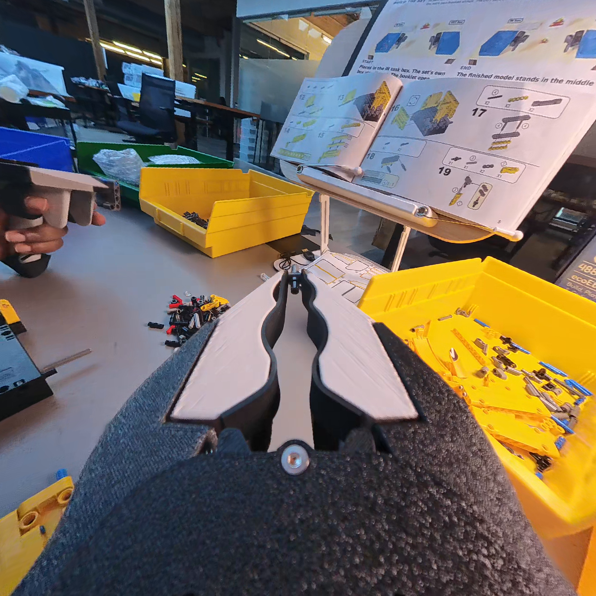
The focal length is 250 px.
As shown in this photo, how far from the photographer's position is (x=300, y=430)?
0.218 metres

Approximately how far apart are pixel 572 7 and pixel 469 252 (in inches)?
69.12

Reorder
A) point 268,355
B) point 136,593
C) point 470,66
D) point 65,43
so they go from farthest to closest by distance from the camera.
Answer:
1. point 65,43
2. point 470,66
3. point 268,355
4. point 136,593

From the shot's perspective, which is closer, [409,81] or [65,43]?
[409,81]

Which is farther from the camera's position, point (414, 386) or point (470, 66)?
point (470, 66)

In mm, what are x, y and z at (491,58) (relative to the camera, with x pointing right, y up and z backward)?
(205, 254, -265)

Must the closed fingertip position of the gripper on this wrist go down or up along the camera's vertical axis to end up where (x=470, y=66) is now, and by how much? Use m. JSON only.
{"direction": "up", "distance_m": 0.240}

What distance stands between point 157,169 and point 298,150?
28.7cm

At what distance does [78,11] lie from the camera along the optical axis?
4742 mm

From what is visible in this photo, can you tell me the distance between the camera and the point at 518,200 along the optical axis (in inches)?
9.37

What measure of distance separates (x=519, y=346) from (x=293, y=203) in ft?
1.524

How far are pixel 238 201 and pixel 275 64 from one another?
228.34 inches

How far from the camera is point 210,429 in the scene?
0.199 feet

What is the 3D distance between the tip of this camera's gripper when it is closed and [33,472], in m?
0.214

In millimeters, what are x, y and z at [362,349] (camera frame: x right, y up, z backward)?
(22, -17, -83)

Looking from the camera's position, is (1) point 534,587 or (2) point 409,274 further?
(2) point 409,274

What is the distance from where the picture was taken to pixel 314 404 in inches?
3.06

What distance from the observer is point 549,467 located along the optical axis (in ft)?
0.729

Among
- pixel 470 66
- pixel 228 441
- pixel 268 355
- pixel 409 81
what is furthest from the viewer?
pixel 409 81

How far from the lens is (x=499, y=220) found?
9.68 inches

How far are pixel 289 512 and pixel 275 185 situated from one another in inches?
26.32

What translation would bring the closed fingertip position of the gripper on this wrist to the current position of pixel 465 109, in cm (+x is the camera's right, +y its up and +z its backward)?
(17.3, 18.0, -10.5)

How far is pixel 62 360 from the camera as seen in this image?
8.92 inches

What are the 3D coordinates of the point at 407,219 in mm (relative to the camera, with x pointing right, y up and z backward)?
(132, 95, -303)

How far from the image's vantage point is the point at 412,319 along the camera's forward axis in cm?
35.3

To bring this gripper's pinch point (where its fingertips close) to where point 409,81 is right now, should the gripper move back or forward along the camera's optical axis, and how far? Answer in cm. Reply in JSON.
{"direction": "forward", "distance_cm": 15.7}

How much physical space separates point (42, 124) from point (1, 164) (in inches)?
129.14
